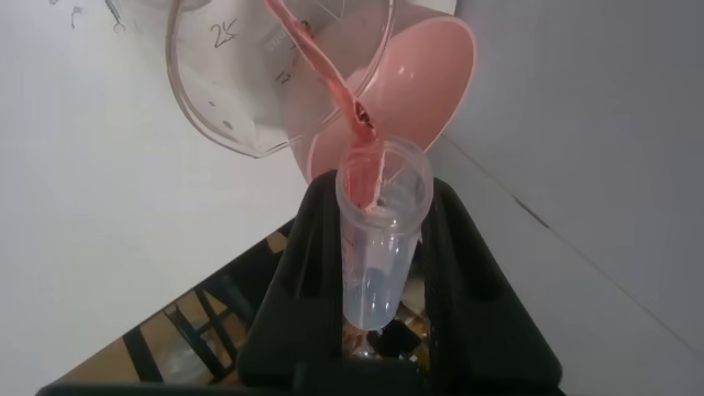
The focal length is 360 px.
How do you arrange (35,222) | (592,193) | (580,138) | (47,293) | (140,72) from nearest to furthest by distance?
1. (140,72)
2. (35,222)
3. (47,293)
4. (580,138)
5. (592,193)

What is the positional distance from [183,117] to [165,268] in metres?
0.165

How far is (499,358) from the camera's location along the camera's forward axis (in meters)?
0.068

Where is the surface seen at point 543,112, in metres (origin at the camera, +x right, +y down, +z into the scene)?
(0.170, -0.078, 0.311)

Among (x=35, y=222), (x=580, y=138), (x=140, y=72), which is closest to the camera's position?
(x=140, y=72)

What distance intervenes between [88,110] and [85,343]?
0.834 feet

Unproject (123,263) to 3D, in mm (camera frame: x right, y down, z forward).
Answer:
(-181, 49, 284)

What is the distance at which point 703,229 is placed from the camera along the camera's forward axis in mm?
257

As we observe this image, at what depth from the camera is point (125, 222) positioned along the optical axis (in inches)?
10.06

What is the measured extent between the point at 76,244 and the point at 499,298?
10.76 inches

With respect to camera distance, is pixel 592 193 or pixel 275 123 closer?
pixel 275 123

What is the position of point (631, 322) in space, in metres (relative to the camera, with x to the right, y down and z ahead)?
(0.291, 0.124, 0.364)

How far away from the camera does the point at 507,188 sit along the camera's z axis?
0.411 metres

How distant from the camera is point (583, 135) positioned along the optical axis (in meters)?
0.292

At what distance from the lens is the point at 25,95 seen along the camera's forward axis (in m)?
0.163

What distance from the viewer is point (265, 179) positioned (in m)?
0.325

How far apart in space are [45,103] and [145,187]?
8.3cm

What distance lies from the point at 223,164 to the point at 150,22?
0.389 feet

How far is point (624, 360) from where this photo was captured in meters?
0.400

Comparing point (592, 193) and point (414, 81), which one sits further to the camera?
point (592, 193)

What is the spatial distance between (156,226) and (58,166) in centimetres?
9.1

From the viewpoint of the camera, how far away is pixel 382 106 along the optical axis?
31.1cm
